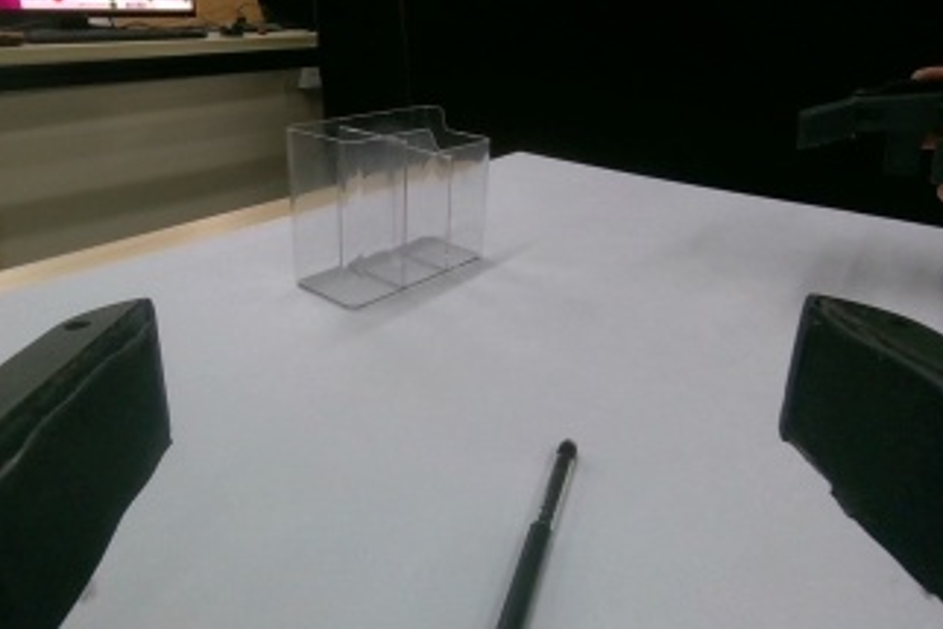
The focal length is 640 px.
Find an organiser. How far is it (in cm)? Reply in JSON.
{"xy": [385, 168], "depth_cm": 35.9}
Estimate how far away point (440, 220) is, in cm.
40.8
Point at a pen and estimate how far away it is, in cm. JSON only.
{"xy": [525, 586], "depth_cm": 19.6}
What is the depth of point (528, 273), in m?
0.433
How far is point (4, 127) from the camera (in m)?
1.330
